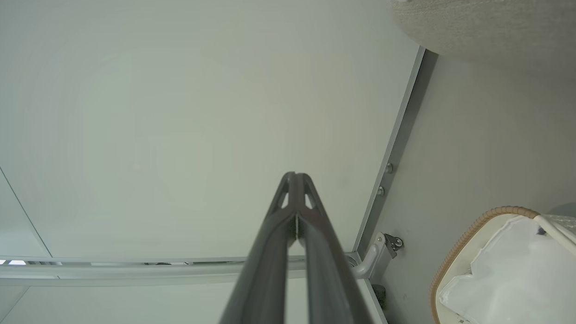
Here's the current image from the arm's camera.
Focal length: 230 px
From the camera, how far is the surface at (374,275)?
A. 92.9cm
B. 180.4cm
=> A
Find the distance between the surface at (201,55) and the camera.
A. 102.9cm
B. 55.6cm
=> B
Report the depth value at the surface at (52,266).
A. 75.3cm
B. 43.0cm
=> A
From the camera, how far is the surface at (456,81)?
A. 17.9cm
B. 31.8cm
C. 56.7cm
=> C
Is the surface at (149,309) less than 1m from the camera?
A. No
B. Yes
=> B
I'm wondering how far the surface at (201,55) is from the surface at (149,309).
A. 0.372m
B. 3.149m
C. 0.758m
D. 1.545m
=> C
